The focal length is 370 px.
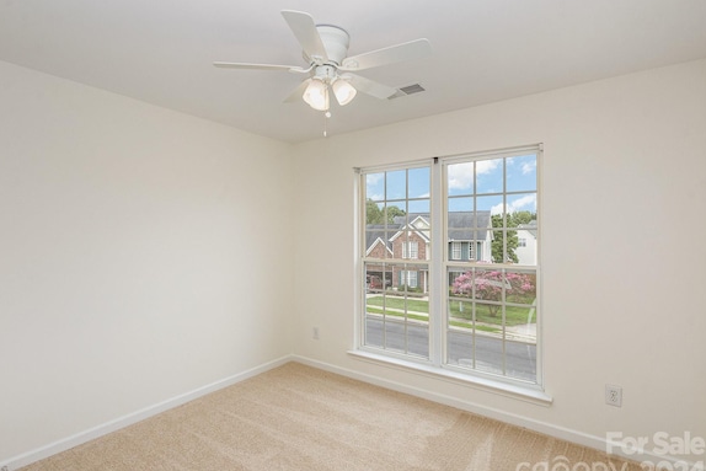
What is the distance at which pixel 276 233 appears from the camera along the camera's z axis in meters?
4.14

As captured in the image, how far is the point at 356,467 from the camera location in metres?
2.32

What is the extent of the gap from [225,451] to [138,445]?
0.64m

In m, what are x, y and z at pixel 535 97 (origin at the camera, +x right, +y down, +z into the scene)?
(1.38, -1.04, 2.85)

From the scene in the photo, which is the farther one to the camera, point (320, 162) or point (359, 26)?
point (320, 162)

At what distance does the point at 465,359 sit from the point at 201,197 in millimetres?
2818

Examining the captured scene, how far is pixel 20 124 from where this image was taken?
2.27 m

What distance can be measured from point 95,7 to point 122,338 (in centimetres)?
224

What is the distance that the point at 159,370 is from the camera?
9.92 ft

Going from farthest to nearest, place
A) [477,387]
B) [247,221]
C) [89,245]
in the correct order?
[247,221]
[477,387]
[89,245]

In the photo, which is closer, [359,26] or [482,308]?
[359,26]

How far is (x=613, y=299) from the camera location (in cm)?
257

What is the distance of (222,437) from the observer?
2641 mm

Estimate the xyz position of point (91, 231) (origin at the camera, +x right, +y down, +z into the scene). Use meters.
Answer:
(-1.91, -0.03, 2.61)

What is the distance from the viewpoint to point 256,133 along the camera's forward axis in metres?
3.84

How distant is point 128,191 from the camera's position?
111 inches

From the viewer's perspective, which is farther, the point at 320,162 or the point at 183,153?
the point at 320,162

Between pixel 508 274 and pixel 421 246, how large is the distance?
0.82 m

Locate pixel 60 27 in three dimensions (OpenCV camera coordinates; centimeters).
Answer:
(-153, -109, 188)

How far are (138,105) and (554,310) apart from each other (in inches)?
141

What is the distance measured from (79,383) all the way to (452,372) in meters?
2.94

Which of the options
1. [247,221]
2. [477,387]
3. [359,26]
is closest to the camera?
[359,26]

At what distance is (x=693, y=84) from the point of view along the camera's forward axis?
7.70ft
